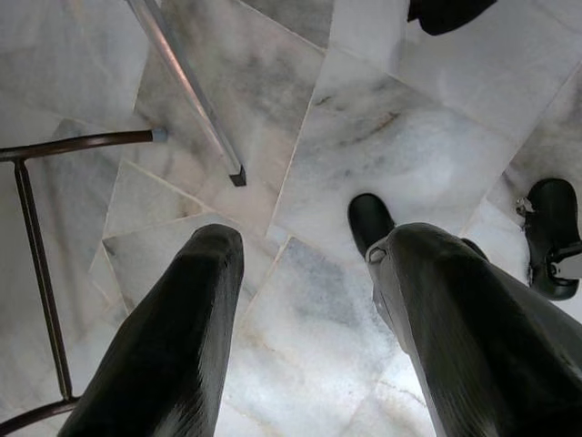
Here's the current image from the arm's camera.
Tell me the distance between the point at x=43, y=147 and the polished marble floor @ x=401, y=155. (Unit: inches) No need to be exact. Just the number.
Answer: 23
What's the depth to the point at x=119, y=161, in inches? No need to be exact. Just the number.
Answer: 27
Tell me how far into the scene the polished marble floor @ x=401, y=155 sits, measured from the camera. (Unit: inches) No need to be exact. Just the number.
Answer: 24
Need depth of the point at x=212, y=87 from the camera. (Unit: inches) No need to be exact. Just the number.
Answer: 26
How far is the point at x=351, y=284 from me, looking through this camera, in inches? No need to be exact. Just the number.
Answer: 26
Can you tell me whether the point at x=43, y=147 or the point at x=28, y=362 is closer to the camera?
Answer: point at x=43, y=147
